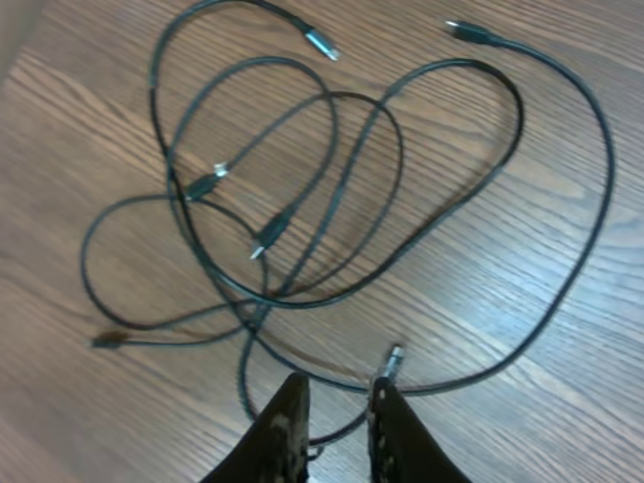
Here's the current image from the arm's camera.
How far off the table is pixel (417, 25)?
about 0 inches
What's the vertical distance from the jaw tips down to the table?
about 9 inches
